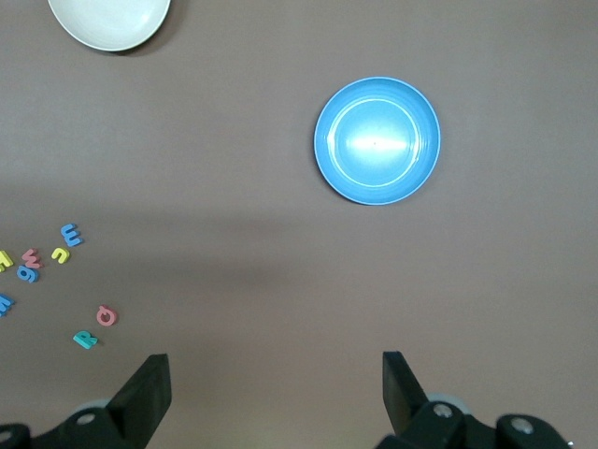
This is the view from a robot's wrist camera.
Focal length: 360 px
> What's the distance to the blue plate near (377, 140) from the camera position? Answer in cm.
Around 57.9 cm.
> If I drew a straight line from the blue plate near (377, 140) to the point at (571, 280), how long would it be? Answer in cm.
Around 40.3 cm.
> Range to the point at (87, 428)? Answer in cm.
Around 9.9 cm.
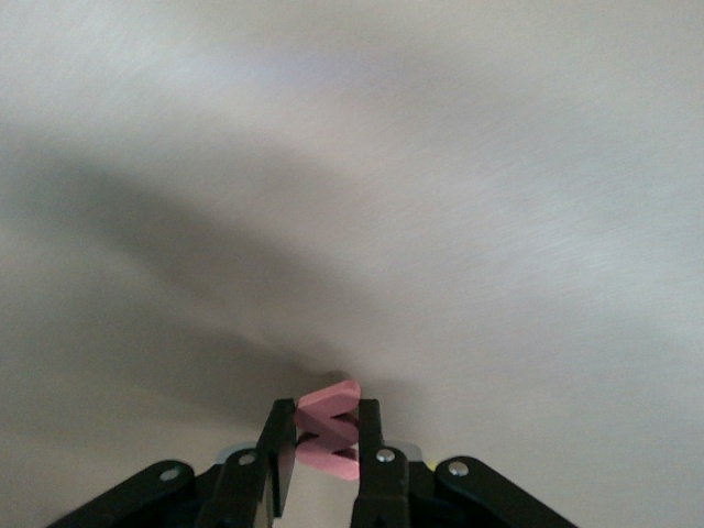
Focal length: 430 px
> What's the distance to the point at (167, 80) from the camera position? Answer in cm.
Around 15.3 cm.
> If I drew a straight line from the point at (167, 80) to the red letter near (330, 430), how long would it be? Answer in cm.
Around 14.0 cm.
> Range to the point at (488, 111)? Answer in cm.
Around 15.2 cm.
